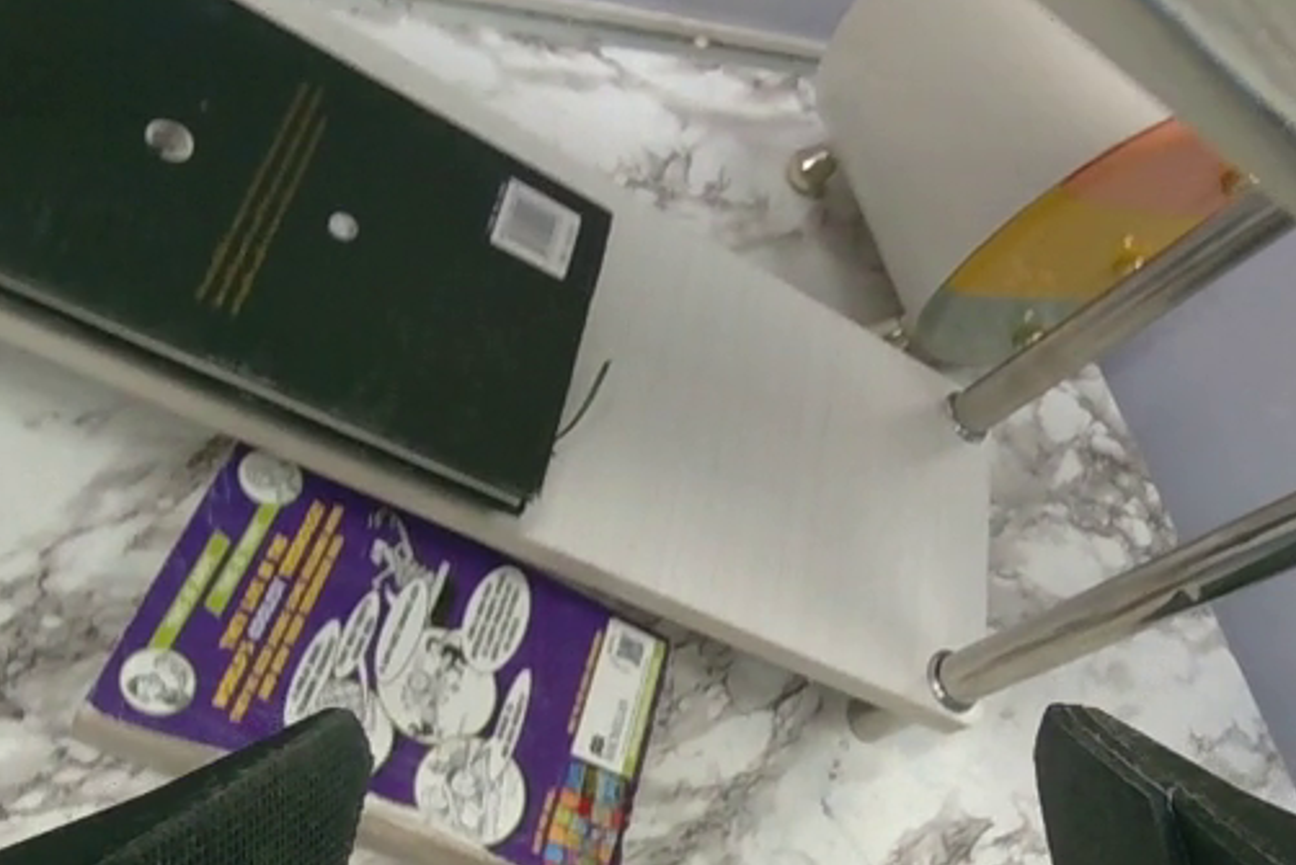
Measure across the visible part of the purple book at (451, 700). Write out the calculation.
Real size ≈ 19.3 cm
Edge pixels: (149, 588), (638, 770)
Apparent size = √((638 - 149)² + (770 - 588)²) = 522 px
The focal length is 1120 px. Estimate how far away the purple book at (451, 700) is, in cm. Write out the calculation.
Distance from the camera = focal length · real size / apparent size = 1120 · 19.3 / 522 = 41.4 cm
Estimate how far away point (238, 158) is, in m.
0.38
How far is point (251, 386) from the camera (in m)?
0.36
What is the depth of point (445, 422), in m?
0.39
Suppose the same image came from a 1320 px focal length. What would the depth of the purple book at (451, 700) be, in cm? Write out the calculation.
Distance from the camera = focal length · real size / apparent size = 1320 · 19.3 / 522 = 48.8 cm
